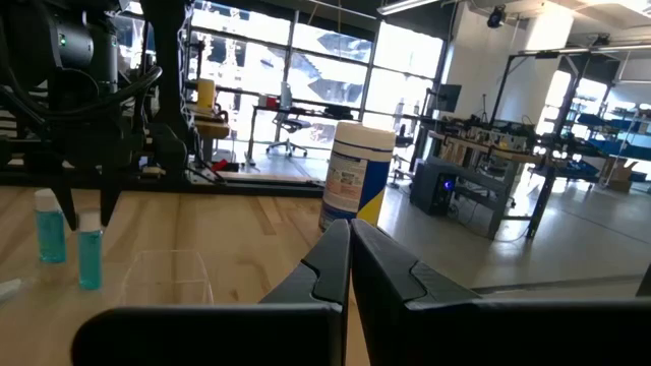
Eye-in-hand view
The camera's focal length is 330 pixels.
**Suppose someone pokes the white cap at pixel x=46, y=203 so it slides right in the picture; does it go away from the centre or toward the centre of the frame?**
Toward the centre.

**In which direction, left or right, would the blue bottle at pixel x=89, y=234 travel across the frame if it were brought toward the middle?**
Right.

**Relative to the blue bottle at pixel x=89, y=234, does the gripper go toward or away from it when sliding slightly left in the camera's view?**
Toward.

